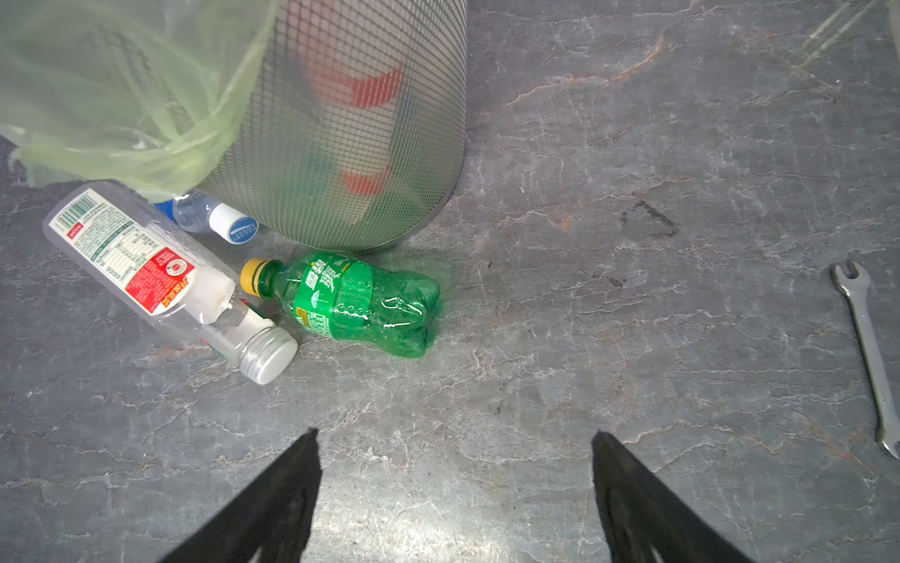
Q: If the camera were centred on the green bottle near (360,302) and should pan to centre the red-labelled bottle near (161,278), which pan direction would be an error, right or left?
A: right
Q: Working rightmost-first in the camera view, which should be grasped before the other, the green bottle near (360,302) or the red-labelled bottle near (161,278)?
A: the green bottle
